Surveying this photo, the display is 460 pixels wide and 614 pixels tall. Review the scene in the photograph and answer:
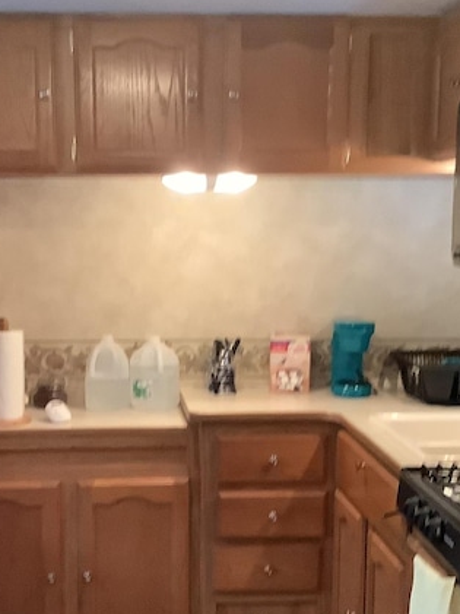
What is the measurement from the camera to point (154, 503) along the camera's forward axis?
11.1 ft

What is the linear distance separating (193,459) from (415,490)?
44.3 inches

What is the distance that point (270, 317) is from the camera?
12.6ft

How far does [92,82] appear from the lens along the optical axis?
10.6ft

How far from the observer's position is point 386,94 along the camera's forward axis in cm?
331

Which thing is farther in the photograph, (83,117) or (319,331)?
(319,331)

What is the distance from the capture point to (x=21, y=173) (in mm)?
3222

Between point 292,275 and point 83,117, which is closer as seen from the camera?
point 83,117

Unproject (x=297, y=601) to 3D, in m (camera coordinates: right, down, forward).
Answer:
(0.23, 1.02, 3.43)

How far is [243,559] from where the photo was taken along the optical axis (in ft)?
11.1

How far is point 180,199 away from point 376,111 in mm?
816

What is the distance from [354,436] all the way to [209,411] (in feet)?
1.63

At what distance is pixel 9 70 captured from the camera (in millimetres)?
3176

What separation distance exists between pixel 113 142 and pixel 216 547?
1.38 metres

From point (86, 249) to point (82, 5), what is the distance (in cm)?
96

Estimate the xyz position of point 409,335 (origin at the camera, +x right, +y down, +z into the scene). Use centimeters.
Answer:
(68, 11, 388)

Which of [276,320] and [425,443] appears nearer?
[425,443]

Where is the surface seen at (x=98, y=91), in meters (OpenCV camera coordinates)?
(-0.41, -0.67, 3.22)

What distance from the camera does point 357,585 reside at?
3095 mm

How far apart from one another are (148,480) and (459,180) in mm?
1415

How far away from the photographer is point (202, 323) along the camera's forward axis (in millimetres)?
3815
